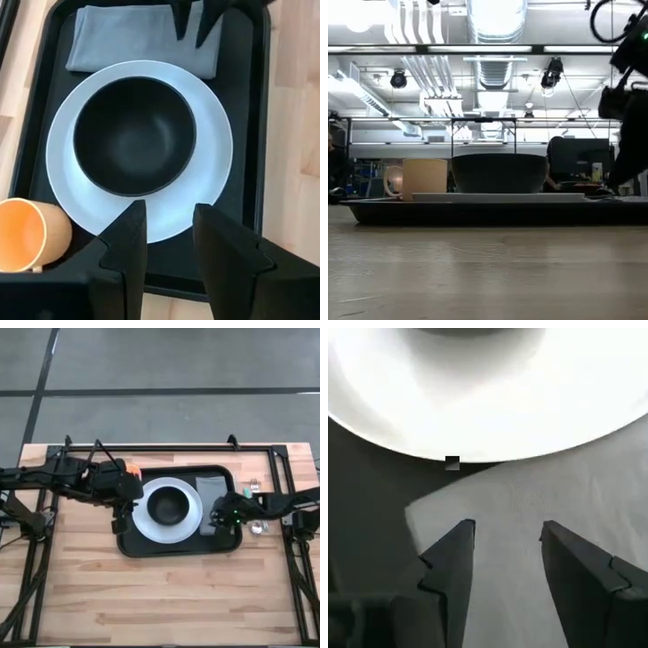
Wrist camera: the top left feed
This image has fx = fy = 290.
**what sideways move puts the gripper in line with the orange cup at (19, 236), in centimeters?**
17.7 centimeters left

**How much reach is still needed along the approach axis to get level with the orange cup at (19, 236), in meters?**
about 0.229 meters

